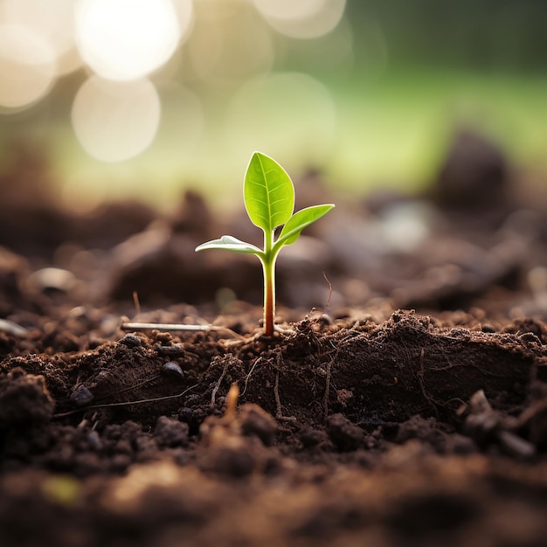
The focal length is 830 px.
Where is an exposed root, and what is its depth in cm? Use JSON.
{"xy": [123, 403], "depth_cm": 26.0}
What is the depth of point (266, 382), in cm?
26.4
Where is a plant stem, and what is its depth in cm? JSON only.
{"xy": [268, 284], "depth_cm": 26.8}
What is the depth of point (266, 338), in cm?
27.5
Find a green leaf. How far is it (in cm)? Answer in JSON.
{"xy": [267, 193], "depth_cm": 26.6}
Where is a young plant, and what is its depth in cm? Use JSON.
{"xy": [269, 217], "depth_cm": 27.0}
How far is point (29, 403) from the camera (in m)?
0.234
